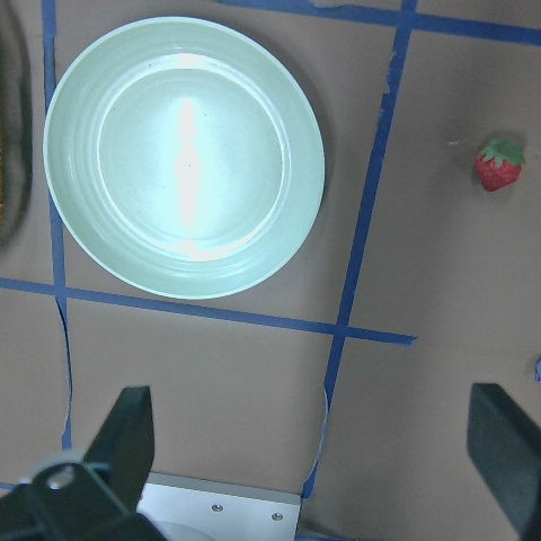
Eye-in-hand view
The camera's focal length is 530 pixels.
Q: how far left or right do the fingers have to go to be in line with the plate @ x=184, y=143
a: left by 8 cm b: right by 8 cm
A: a
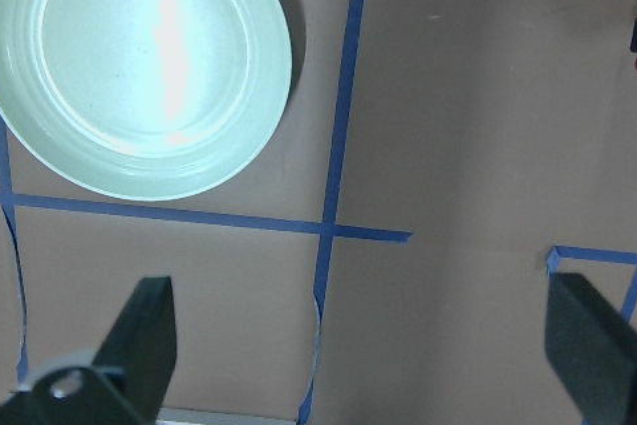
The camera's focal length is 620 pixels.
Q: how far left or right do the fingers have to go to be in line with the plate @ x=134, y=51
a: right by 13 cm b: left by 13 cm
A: b
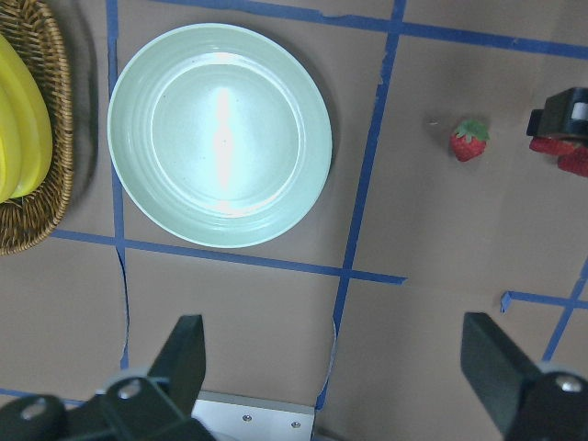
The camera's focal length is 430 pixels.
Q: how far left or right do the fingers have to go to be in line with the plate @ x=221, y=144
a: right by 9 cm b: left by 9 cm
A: b
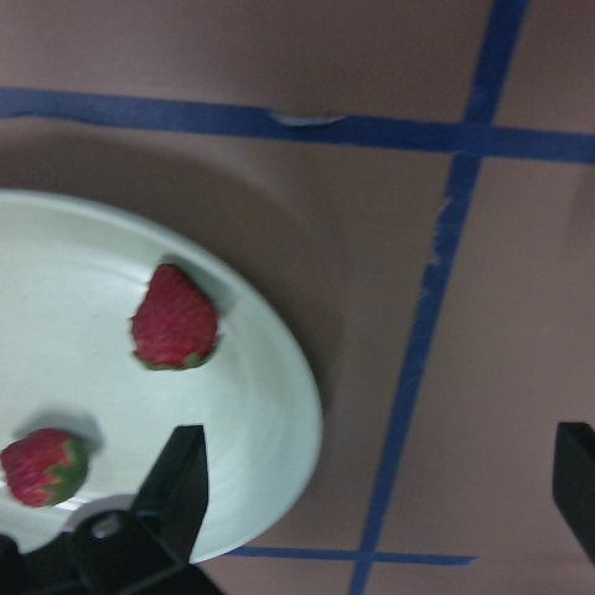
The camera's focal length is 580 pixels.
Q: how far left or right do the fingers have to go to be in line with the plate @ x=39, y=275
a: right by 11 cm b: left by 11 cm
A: b
